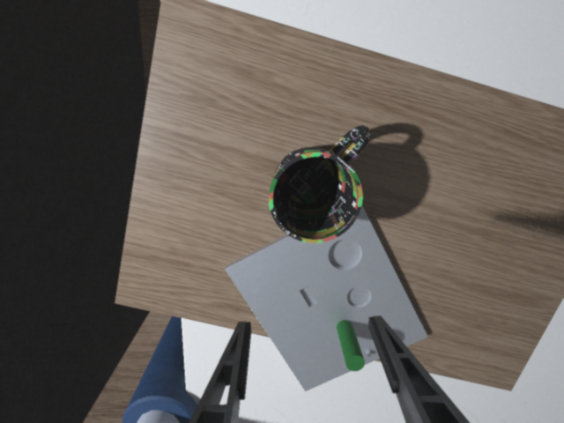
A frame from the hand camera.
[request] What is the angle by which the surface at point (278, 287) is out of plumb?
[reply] approx. 90°
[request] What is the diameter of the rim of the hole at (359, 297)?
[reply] approx. 2.7cm
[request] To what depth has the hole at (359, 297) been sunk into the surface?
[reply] approx. 0.5cm
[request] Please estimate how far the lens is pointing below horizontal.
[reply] approx. 73°
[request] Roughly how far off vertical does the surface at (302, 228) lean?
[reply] approx. 2°
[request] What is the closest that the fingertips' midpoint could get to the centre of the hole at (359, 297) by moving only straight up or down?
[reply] approx. 13.7cm
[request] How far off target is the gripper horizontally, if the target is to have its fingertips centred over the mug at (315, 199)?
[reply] approx. 2.4cm
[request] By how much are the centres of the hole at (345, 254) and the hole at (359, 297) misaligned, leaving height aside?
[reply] approx. 5.4cm
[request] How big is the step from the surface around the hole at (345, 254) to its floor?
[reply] approx. 0.8cm
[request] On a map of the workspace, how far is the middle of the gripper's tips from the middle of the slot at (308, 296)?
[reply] approx. 11.5cm
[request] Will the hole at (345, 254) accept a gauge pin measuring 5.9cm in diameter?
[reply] no
